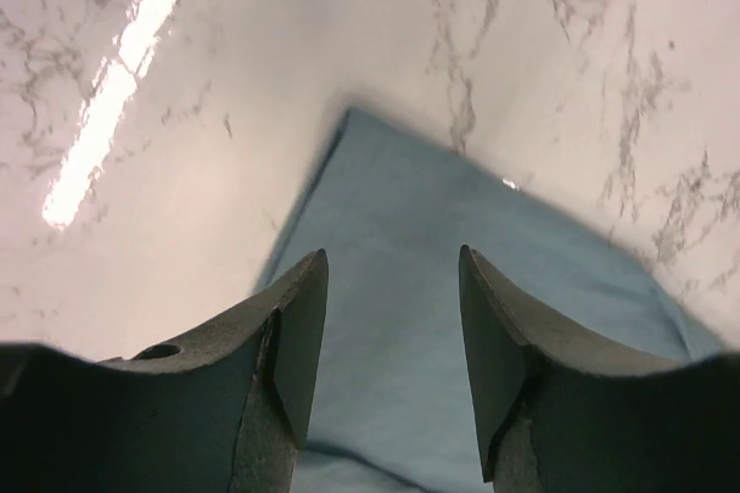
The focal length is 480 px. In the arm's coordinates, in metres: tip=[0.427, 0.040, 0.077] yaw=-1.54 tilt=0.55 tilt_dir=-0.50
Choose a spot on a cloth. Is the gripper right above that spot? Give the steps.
Cloth: at (391, 203)
Going straight down, the gripper lands at: (347, 188)
Error right in the image ~ 0.020 m
Error up in the image ~ -0.011 m
Image right, in the arm's axes = (cos(yaw), sin(yaw)) = (cos(-1.54), sin(-1.54)) = (0.031, -1.000)
Image up, in the arm's axes = (-sin(yaw), cos(yaw)) = (1.000, 0.031)
Move = error right * image right + error up * image up = 0.020 * (0.031, -1.000) + (-0.011) * (1.000, 0.031) = (-0.010, -0.020) m
Goal = tip + move = (0.427, 0.040) + (-0.010, -0.020) = (0.417, 0.020) m
Length of the move = sqrt((-0.010)**2 + (-0.020)**2) = 0.022 m
Lined up (within 0.02 m)? 0.022 >= 0.02, so no
